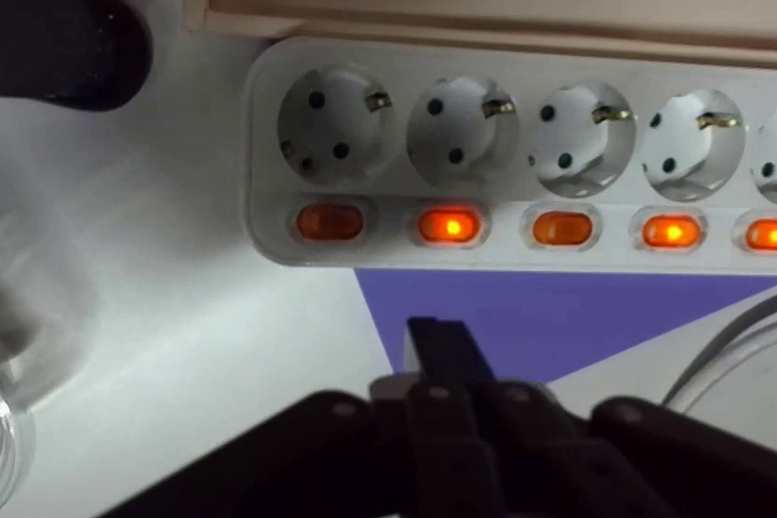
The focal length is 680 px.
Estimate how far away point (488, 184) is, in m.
0.236
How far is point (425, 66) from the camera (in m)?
0.217
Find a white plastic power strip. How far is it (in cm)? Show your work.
Location: (398, 130)
Opposite edges: (575, 270), (581, 57)
Size in pixels = √((581 − 575)² + (270 − 57)²) = 213 px
True size ≈ 7.4 cm
Depth = focal length × true size ÷ size in pixels = 680 × 7.4 ÷ 213 = 23.6 cm
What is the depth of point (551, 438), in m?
0.108
